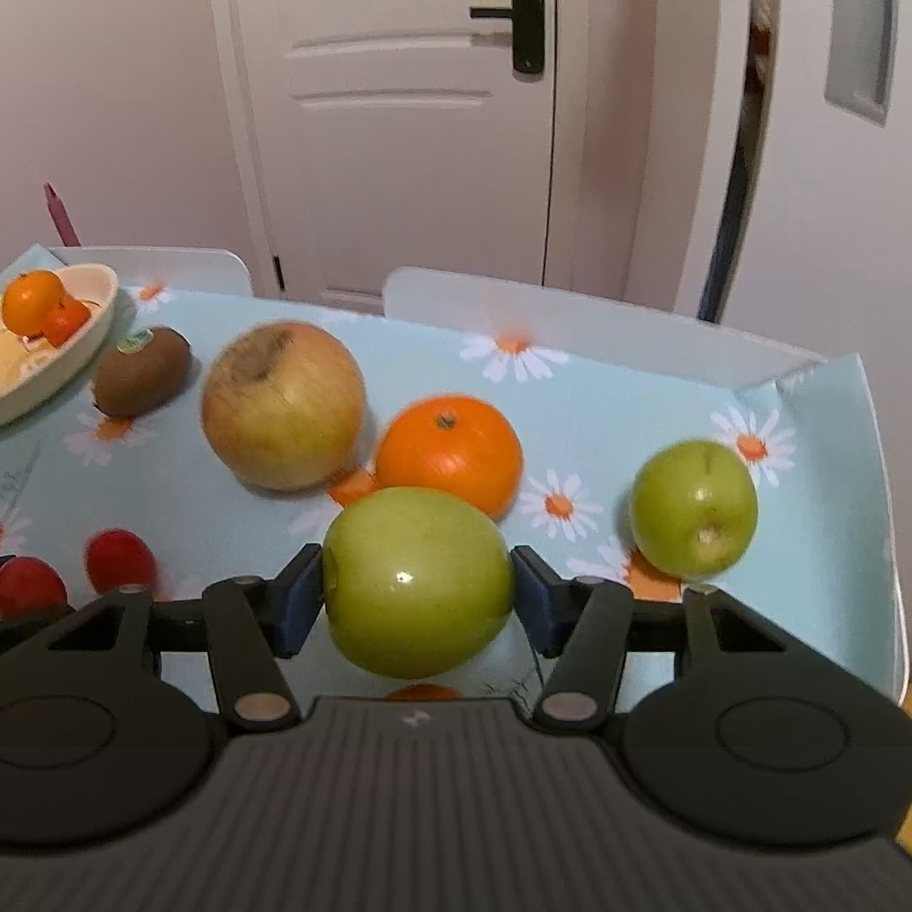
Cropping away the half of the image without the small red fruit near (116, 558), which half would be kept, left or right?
left

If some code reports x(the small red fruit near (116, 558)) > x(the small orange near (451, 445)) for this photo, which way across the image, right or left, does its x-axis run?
left

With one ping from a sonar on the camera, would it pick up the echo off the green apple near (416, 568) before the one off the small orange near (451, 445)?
yes

